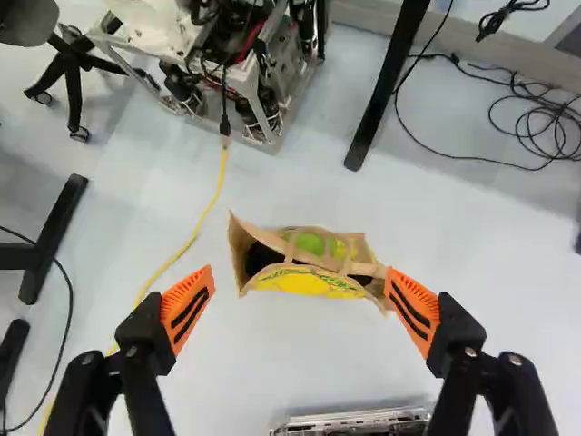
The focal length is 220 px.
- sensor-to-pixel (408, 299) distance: 5.7 inches.
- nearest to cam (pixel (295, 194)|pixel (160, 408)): Pixel (160, 408).
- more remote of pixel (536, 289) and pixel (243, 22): Pixel (536, 289).
